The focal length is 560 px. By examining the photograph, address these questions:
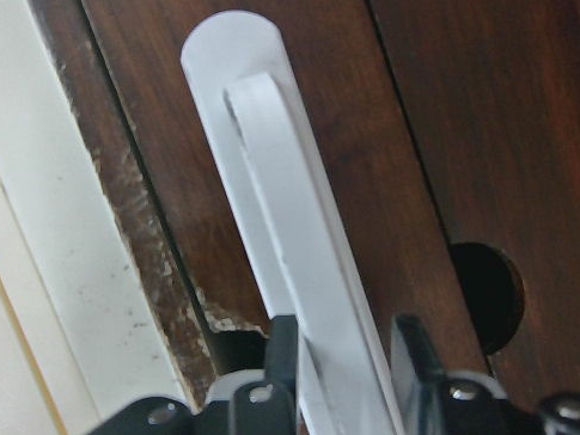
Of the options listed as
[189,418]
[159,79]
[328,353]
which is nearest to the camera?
[189,418]

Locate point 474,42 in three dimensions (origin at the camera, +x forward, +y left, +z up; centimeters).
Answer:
(17.0, -5.7, 5.4)

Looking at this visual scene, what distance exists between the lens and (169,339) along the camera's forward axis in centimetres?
16.9

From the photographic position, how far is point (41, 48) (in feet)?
0.537

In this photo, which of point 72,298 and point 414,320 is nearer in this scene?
point 414,320

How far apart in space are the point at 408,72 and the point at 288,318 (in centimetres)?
8.3

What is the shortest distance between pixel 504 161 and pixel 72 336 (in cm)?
14.5

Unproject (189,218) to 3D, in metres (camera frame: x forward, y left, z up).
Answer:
(0.168, 0.030, 0.000)

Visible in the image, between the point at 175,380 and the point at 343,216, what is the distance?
2.90 inches

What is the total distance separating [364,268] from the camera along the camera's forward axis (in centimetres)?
17.4

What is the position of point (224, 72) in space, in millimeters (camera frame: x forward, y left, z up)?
(159, 19, 41)

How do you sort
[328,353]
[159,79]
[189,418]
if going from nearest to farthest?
[189,418] → [328,353] → [159,79]

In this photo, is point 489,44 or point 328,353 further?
point 489,44

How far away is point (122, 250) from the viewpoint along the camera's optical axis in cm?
17.2

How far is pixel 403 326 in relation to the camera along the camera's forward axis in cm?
14.2

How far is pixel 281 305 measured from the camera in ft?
0.531

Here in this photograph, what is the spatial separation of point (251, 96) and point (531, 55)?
0.094 meters

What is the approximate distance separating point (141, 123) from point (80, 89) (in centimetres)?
2.0

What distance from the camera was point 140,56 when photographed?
0.531 feet

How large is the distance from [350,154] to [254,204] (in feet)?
0.113

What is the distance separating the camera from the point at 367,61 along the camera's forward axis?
6.59 inches

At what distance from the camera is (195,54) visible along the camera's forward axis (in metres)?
0.159
